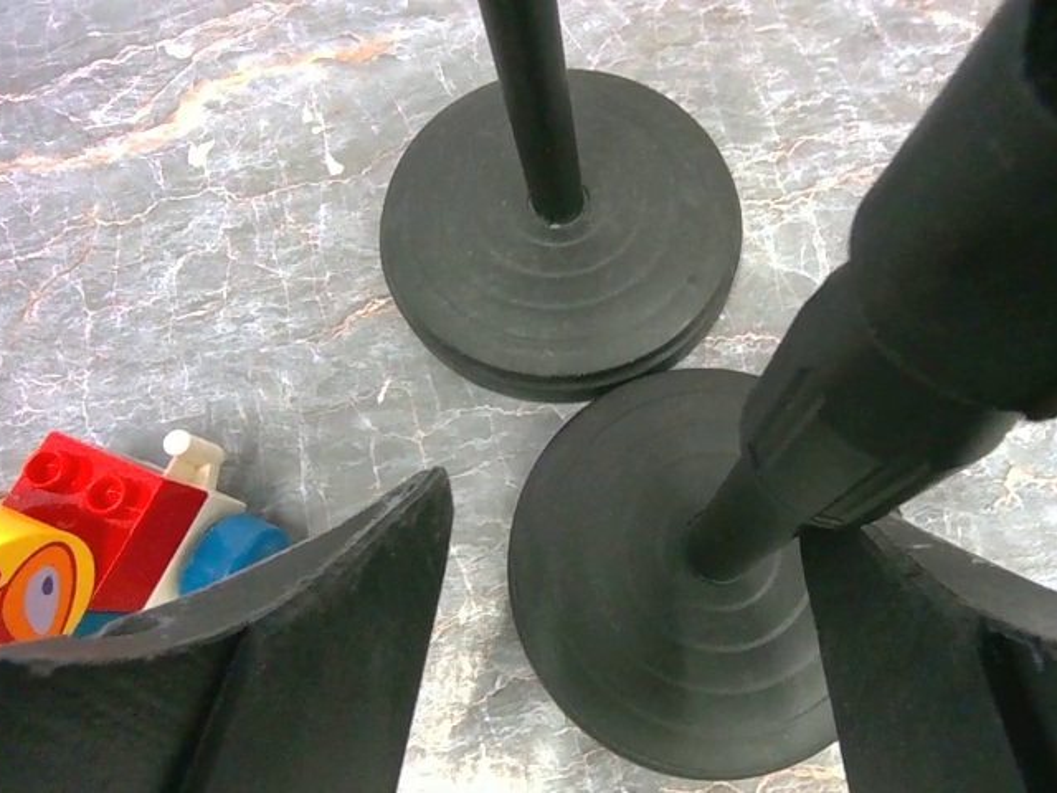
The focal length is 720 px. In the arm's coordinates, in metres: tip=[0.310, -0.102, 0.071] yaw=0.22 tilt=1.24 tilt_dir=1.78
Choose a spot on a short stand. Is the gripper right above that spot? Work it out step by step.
Short stand: at (666, 579)
Spot straight below the gripper: (622, 526)
Gap right in the image ≈ 0.011 m
Gap up in the image ≈ -0.014 m
Image right, in the arm's axes = (cos(yaw), sin(yaw)) = (cos(0.22), sin(0.22)) = (0.976, 0.218)
Image up, in the arm's axes = (-sin(yaw), cos(yaw)) = (-0.218, 0.976)
Move = gap right · image right + gap up · image up = 0.011 · (0.976, 0.218) + (-0.014) · (-0.218, 0.976) = (0.014, -0.011) m
Target = tip + move = (0.310, -0.102) + (0.014, -0.011) = (0.324, -0.113) m
Distance to move = √(0.014² + (-0.011)²) = 0.018 m
Lined up (within 0.02 m)? 0.018 < 0.02, so yes
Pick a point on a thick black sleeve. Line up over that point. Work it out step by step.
Thick black sleeve: at (1046, 217)
Spot straight below the gripper: (622, 526)
Gap right in the image ≈ 0.025 m
Gap up in the image ≈ -0.009 m, ignoring height (the point only appears above the landing spot because of the viewpoint)
Image right, in the arm's axes = (cos(yaw), sin(yaw)) = (cos(0.22), sin(0.22)) = (0.976, 0.218)
Image up, in the arm's axes = (-sin(yaw), cos(yaw)) = (-0.218, 0.976)
Move = gap right · image right + gap up · image up = 0.025 · (0.976, 0.218) + (-0.009) · (-0.218, 0.976) = (0.026, -0.003) m
Target = tip + move = (0.310, -0.102) + (0.026, -0.003) = (0.336, -0.105) m
Distance to move = √(0.026² + (-0.003)²) = 0.026 m
Already lined up (within 0.02 m)? 0.026 ≥ 0.02, so no
